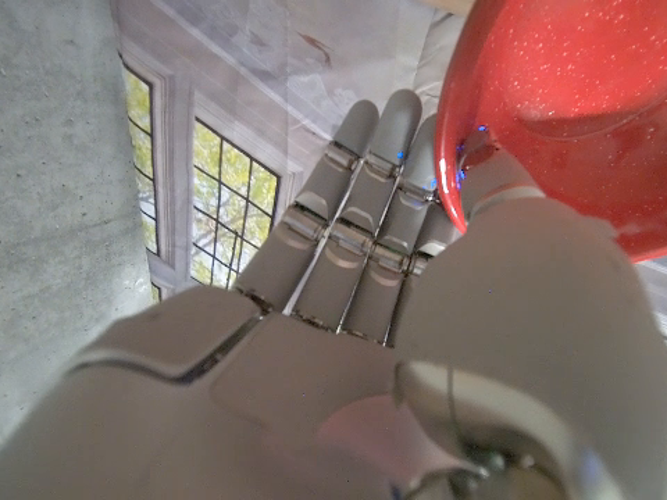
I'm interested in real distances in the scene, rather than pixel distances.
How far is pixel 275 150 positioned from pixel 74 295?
0.574 metres

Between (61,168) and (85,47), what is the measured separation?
0.648 ft

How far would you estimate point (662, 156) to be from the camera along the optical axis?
12.3cm

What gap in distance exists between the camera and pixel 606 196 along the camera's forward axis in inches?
5.34

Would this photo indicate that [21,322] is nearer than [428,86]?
No

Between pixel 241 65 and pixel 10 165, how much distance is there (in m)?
0.400

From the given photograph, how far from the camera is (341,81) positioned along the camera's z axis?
1.520 feet

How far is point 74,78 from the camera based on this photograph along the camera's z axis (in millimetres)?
601

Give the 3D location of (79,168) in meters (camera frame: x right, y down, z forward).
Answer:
(-0.467, -0.139, 0.664)

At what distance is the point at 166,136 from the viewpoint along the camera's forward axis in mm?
591

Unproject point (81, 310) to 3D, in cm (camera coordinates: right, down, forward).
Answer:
(-56.0, 12.9, 78.9)

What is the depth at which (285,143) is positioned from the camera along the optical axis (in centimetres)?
51.7

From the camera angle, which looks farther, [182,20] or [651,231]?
[182,20]

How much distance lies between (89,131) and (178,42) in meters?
0.260

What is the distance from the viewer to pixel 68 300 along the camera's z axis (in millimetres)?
756

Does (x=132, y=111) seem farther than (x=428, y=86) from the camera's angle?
Yes

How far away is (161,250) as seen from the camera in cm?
69.6
